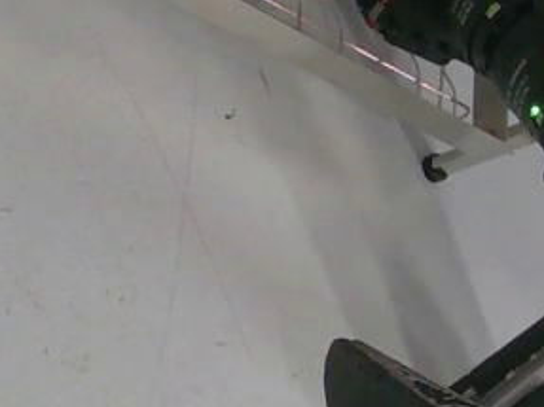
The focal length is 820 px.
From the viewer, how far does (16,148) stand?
46.5 centimetres

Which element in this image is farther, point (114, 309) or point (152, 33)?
point (152, 33)

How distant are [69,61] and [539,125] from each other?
0.891ft

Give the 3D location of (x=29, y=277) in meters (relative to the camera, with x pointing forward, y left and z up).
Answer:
(0.450, 0.139, -0.042)

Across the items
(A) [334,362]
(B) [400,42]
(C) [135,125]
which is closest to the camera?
(A) [334,362]

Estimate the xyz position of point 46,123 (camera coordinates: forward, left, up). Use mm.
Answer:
(483, 137, 49)

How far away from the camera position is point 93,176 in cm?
49.5

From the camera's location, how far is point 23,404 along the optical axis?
0.429 meters

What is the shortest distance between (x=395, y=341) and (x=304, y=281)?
95mm

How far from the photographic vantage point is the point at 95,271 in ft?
1.574

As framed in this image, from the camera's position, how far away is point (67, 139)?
0.490 metres

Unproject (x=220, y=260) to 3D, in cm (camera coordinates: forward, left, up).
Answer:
(54.4, 3.5, -3.8)

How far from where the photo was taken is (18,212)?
455mm

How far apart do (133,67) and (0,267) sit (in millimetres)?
169

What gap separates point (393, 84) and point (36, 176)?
250 millimetres

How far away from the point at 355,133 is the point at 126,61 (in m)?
0.203

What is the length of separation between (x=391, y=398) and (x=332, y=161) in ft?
1.695

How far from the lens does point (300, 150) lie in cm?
61.5

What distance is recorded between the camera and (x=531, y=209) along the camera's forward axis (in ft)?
2.564

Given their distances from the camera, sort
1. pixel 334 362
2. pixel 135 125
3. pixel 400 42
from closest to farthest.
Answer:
pixel 334 362 → pixel 400 42 → pixel 135 125

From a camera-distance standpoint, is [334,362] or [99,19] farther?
[99,19]

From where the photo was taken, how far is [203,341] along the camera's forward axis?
51.9cm
